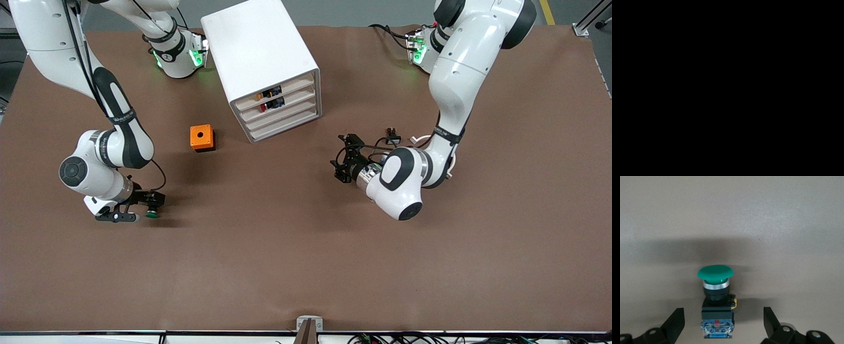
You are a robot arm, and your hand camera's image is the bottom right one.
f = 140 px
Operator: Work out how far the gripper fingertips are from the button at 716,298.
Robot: Roughly 0.034m.
